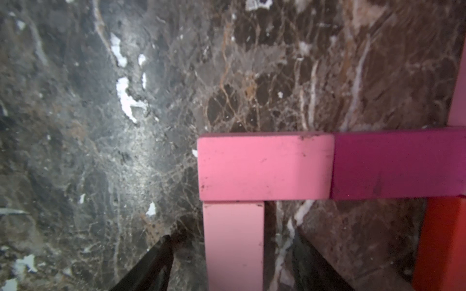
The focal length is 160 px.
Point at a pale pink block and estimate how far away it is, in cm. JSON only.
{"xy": [234, 254], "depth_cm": 8.3}
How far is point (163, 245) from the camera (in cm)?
8.3
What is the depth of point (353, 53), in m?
0.08
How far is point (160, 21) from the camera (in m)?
0.08
